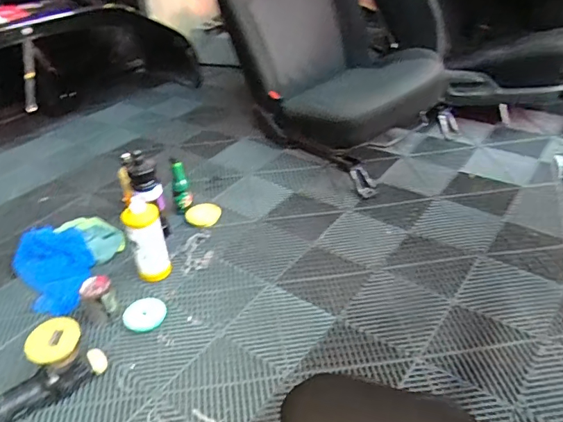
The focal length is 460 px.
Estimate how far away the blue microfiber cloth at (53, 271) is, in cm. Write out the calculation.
Edges: (49, 226), (50, 315)
Real size ≈ 23.9 cm
Size in pixels = √((50 - 49)² + (315 - 226)²) = 89 px
Depth = focal length × real size / size in pixels = 460 × 23.9 / 89 = 123.5 cm
